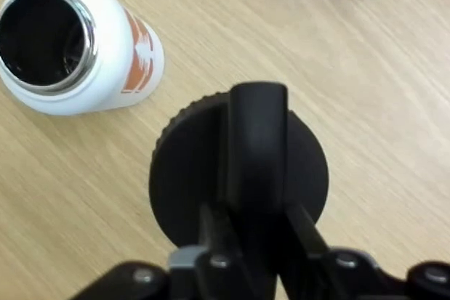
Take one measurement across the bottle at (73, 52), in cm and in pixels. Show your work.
Actual size ~ 8.8 cm
Edges: (28, 106), (117, 0)
Apparent size = sqrt((117 - 28)**2 + (106 - 0)**2) = 138 px
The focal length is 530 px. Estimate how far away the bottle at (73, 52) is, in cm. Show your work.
Distance from the camera = focal length * actual size / apparent size = 530 * 8.8 / 138 = 33.8 cm
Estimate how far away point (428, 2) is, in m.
0.49
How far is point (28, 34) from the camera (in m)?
0.32
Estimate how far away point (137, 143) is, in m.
0.55
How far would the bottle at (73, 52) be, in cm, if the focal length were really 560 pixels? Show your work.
Distance from the camera = focal length * actual size / apparent size = 560 * 8.8 / 138 = 35.7 cm
